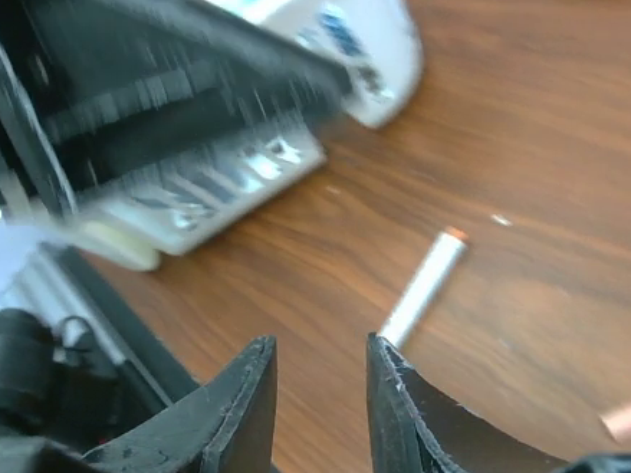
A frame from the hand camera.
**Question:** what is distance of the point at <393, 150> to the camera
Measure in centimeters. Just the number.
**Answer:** 46.8

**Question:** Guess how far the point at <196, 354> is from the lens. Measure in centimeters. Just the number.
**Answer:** 47.4

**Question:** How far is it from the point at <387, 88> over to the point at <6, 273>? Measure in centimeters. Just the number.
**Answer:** 51.8

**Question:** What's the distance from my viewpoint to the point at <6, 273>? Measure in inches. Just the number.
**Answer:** 27.0

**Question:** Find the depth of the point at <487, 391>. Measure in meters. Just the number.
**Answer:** 0.330

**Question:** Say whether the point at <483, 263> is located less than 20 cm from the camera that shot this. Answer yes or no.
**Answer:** No

